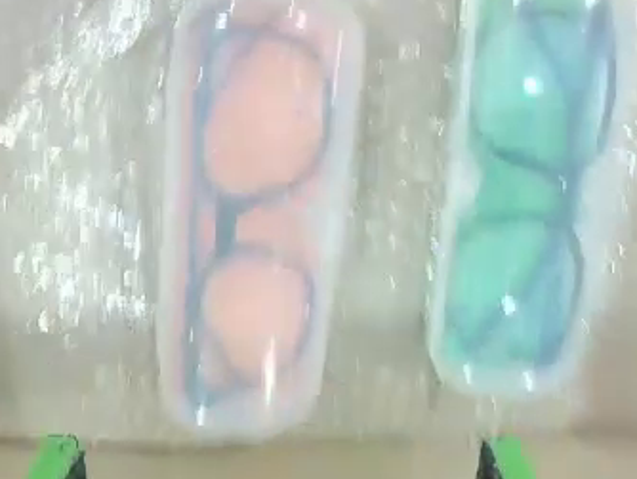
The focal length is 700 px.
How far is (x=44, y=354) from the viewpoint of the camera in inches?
10.85

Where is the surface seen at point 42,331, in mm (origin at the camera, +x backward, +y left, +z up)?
(-273, 115, -37)

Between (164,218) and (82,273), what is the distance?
0.042 meters

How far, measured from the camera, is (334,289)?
26.6cm

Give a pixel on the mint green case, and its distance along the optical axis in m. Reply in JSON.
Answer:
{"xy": [531, 207], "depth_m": 0.256}

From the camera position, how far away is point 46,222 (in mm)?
259

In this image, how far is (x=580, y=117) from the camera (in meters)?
0.245

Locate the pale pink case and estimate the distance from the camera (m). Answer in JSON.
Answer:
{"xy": [250, 216], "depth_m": 0.258}

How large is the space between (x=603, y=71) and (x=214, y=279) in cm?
16.8

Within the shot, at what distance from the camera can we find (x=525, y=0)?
0.770 ft

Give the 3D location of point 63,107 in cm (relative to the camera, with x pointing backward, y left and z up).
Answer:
(-24.7, 9.5, 5.1)

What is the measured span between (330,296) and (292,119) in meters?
0.069

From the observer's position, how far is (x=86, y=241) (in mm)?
262

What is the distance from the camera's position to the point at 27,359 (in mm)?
277

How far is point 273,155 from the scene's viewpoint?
0.824ft

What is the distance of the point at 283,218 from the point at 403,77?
68 mm
